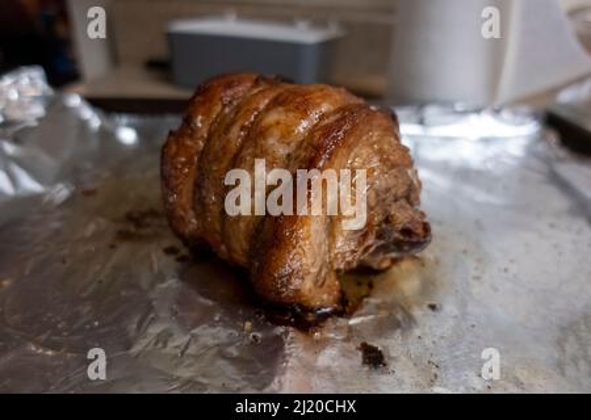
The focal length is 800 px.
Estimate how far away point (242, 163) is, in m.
0.499
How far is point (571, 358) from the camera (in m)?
0.469
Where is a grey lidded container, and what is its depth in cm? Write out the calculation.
Position in the image: (248, 50)
Edges: (170, 47), (331, 51)
Span in the image = sqrt((331 - 170)^2 + (51 - 47)^2) = 161 px
Real span: about 15.8 cm
Depth = focal length * real span / span in the image = 800 * 15.8 / 161 = 78.5 cm
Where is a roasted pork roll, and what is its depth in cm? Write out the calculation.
Position in the image: (293, 187)
Edges: (170, 137), (427, 239)
Span in the image = sqrt((427 - 170)^2 + (239 - 137)^2) = 277 px
Real span: about 17.1 cm
Depth = focal length * real span / span in the image = 800 * 17.1 / 277 = 49.4 cm
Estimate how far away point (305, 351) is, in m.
0.472
